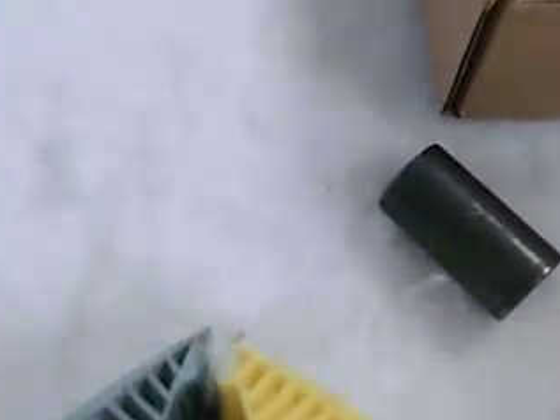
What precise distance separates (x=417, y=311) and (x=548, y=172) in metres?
0.046

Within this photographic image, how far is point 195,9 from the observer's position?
0.206 meters

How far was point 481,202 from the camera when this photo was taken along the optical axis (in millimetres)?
166

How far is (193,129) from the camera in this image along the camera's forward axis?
0.191m

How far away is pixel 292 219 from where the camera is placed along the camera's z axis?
0.181 m

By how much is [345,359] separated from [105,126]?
80 millimetres

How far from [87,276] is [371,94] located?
0.263ft

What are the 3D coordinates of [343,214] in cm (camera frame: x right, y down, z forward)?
(1.4, 0.1, 18.2)

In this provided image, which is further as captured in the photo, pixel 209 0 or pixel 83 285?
pixel 209 0

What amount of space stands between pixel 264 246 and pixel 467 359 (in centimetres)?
5.0

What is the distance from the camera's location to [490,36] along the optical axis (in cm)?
16.0

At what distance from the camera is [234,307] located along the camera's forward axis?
0.173 meters

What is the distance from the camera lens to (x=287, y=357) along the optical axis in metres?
0.169

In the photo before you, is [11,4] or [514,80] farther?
[11,4]

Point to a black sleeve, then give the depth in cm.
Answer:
[472, 235], 16.4 cm

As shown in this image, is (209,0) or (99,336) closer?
(99,336)

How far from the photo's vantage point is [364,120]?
0.191 metres

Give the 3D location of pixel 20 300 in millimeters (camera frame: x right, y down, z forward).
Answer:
(-57, 20, 174)
